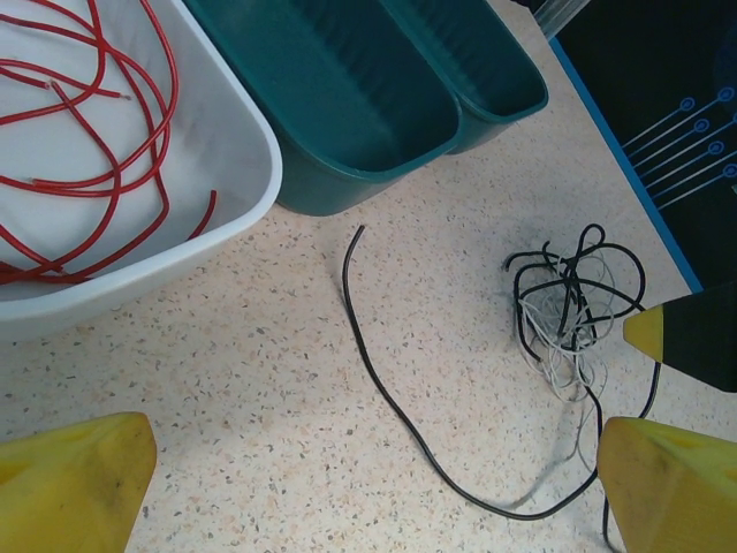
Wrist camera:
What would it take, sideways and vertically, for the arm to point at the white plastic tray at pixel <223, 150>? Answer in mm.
83 millimetres left, 23 millimetres up
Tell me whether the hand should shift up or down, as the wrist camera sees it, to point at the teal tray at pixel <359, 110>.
Up
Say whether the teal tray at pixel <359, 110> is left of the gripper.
Yes
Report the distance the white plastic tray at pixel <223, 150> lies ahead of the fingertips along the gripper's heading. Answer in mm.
177 millimetres
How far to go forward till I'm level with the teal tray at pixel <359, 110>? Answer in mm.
320 millimetres
